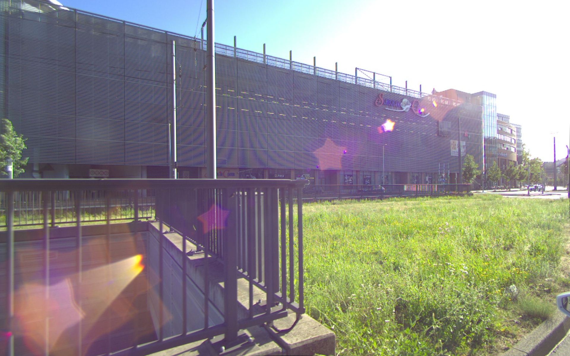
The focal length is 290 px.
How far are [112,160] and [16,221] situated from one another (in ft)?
102

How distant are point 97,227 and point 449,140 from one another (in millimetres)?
85198

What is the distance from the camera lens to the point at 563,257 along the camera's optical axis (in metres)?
5.41

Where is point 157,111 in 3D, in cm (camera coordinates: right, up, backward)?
(-1846, 943, -4163)

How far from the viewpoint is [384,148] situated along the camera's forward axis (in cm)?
6525

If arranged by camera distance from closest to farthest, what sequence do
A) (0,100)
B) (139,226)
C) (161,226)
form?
(161,226)
(139,226)
(0,100)

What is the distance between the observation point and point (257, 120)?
4960 cm

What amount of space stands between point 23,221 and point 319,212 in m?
11.2

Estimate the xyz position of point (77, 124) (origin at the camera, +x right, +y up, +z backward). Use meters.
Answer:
(-26.35, 6.68, -36.71)

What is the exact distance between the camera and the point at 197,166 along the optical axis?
46124 millimetres

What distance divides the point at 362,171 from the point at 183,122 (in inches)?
1464

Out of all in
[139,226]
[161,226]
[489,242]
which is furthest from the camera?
[139,226]

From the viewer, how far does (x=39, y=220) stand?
1103 cm

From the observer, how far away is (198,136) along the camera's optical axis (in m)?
44.2

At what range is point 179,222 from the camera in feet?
17.4

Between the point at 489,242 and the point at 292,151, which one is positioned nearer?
the point at 489,242

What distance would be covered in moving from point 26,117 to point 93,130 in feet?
21.6

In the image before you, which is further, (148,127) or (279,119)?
(279,119)

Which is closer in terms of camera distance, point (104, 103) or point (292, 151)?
point (104, 103)

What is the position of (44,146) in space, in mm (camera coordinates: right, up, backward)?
(-29125, 3877, -35062)

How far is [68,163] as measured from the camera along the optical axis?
40.8m

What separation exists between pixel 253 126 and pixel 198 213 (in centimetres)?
4578

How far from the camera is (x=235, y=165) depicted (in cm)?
4784
